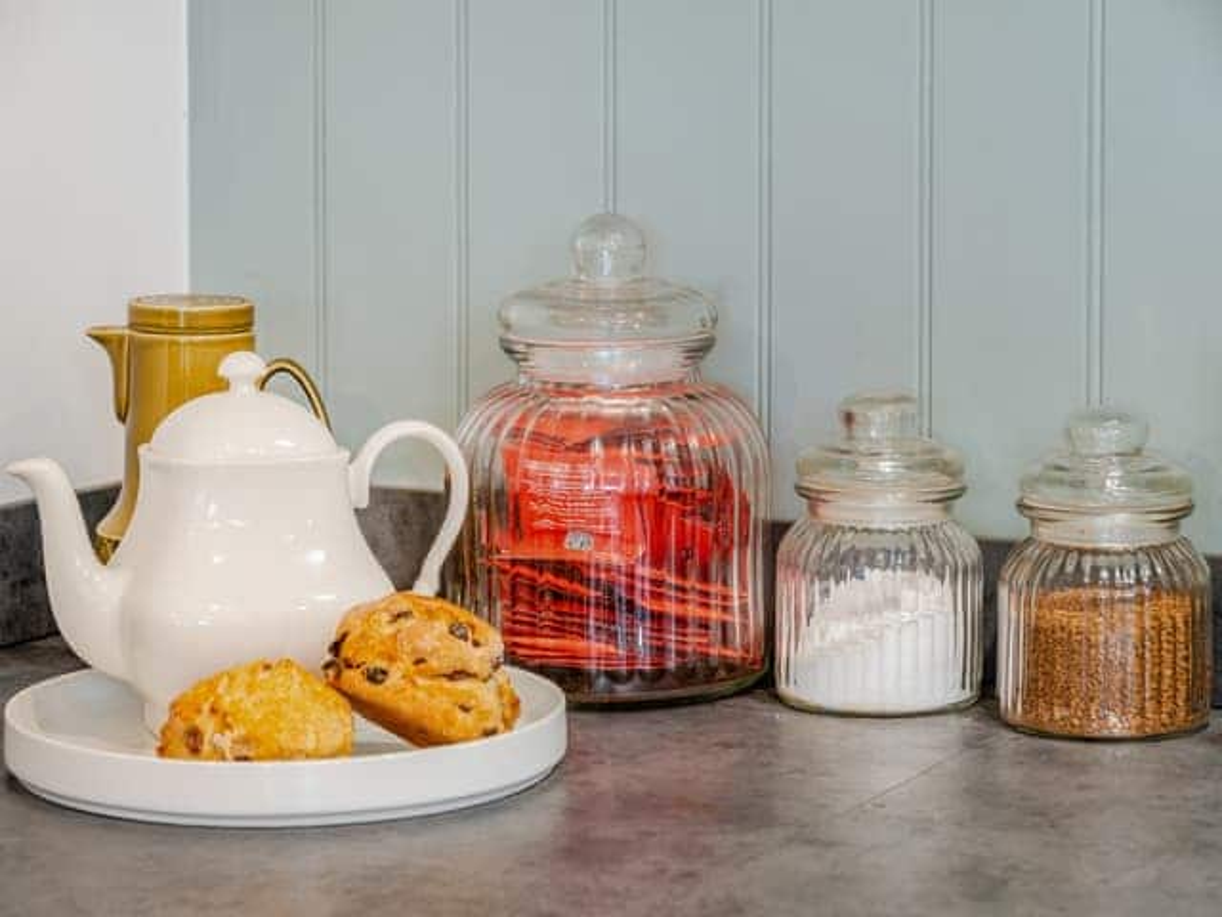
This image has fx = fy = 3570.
Operator: Would you say the yellow coffee pot lies more than 300 centimetres from where the camera is? Write 1 for yes and 0 for no.
Robot: 0
Operator: Estimate the distance that separates the jar of brown sugar at <1104, 593> and the jar of white sugar at <879, 574>. In cm, please. No need to be exact. Write numbers in words.
Robot: Ten centimetres.
Operator: Work out how far the jar of white sugar at <879, 574> is from the camera's viewpoint. In cm, please. No need to be exact. Write numbers in words.
Robot: One hundred fifty-five centimetres.
Operator: how far away is the white teapot from the camera in this shot
In cm, please. No need to be exact. Write numbers in words.
Robot: One hundred forty-five centimetres.
Operator: What's the 3D distance the yellow coffee pot at <172, 375> to the glass jar lid at <608, 298>? In cm, please. No need to be exact. Write numbers in words.
Robot: Twenty-one centimetres.
